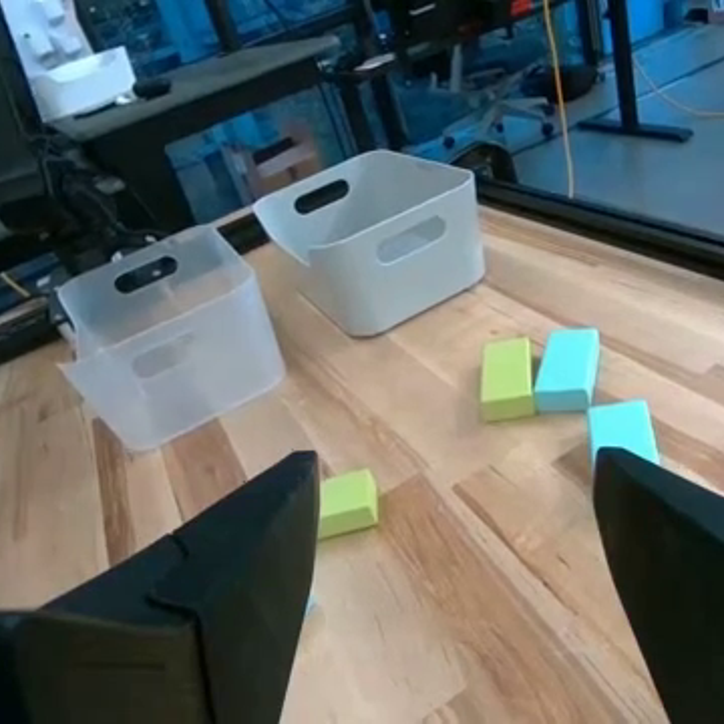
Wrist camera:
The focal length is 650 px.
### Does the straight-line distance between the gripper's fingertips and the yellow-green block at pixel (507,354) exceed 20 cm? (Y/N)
Y

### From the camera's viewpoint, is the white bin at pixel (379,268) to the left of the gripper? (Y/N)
Y

